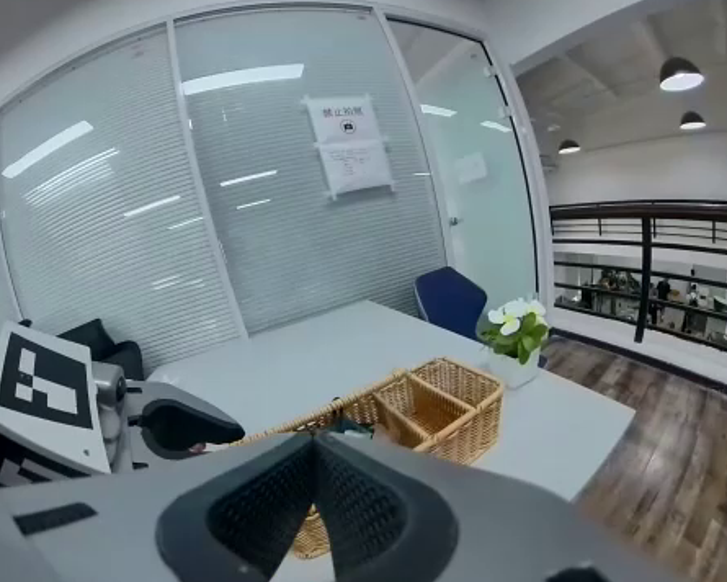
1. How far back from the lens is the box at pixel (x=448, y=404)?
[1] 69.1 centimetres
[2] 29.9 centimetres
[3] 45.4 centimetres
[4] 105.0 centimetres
[2]
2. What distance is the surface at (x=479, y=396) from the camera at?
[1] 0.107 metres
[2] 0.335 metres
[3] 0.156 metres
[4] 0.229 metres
[2]
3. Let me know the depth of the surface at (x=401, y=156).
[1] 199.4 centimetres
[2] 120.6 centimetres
[2]
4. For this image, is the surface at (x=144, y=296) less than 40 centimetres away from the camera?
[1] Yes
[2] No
[2]
